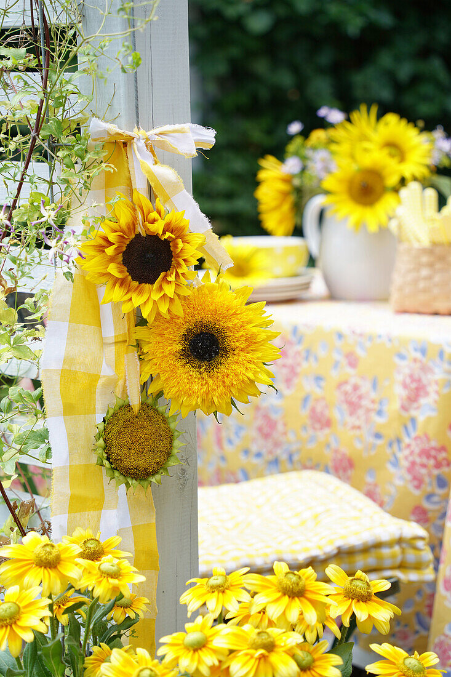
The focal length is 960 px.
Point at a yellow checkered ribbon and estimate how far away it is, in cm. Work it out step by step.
Position in the image: (110, 359)
Opposite edges: (135, 132), (135, 640)
Apparent span = 640 - 132 = 508 px
Real span ≈ 47.5 cm
Distance from the camera = focal length * real span / apparent span = 960 * 47.5 / 508 = 89.8 cm
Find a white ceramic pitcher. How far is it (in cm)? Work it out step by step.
Position in the image: (349, 255)
Opposite edges: (304, 208), (387, 298)
Apparent span = sqrt((387 - 304)^2 + (298 - 208)^2) = 122 px
Real span ≈ 22.2 cm
Distance from the camera = focal length * real span / apparent span = 960 * 22.2 / 122 = 174.7 cm
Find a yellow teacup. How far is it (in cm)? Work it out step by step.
Position in the image: (276, 252)
Opposite edges: (229, 239), (307, 261)
Apparent span = sqrt((307 - 229)^2 + (261 - 239)^2) = 81 px
Real span ≈ 14.7 cm
Distance from the camera = focal length * real span / apparent span = 960 * 14.7 / 81 = 174.2 cm
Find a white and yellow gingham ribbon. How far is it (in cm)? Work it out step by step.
Position in the image: (165, 173)
Opposite edges: (96, 117), (231, 264)
Apparent span = sqrt((231 - 96)^2 + (264 - 117)^2) = 200 px
Real span ≈ 18.4 cm
Distance from the camera = focal length * real span / apparent span = 960 * 18.4 / 200 = 88.3 cm
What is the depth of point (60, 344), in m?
0.891
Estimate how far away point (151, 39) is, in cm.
89.7
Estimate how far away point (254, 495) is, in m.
1.434
